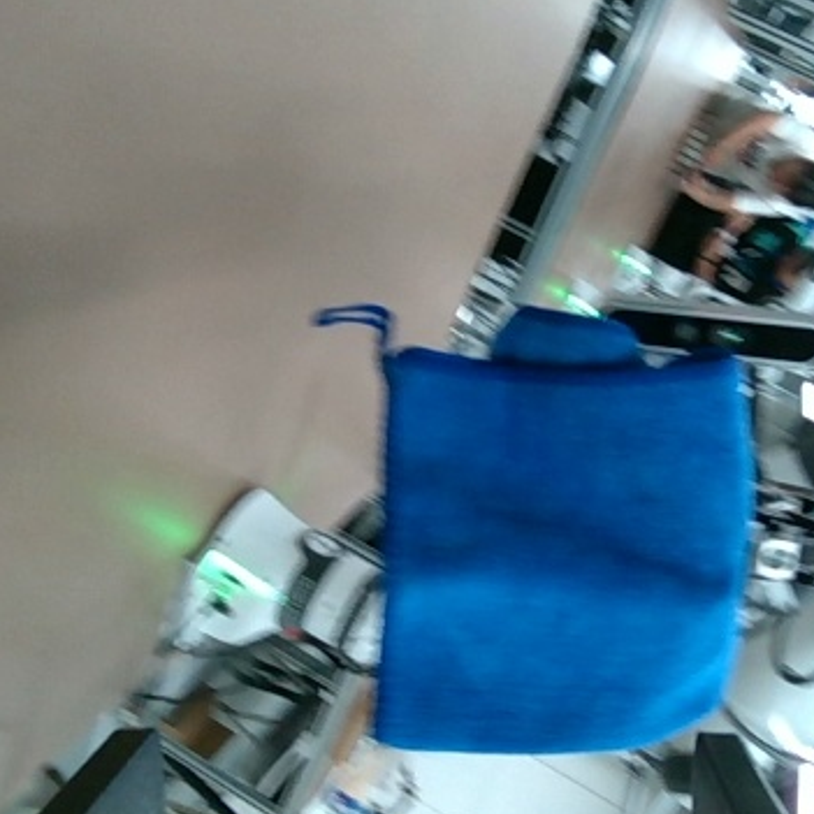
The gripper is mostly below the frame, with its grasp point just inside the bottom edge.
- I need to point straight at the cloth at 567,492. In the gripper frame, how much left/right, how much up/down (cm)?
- Go 3.9 cm to the right and 3.1 cm up.
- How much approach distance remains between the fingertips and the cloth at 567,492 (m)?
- About 0.162 m.
